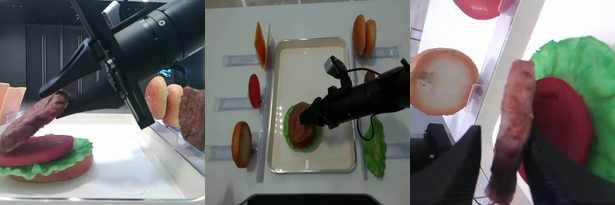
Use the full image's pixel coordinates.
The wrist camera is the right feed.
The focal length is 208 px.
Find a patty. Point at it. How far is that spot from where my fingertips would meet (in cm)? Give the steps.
Where the fingertips would meet: at (501, 138), depth ~ 12.2 cm
Patty: at (514, 128), depth ~ 9.7 cm
Ahead = object depth - fingertip depth = 9.7 - 12.2 = -2.5 cm
Right of the fingertips ~ 0.6 cm
Down from the fingertips ~ -1.0 cm
Straight-line distance = sqrt(ahead**2 + right**2 + down**2) = sqrt((-2.5)**2 + 0.6**2 + (-1.0)**2) = 2.8 cm
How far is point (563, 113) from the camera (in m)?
0.143
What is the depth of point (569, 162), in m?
0.080
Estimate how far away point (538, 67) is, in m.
0.183
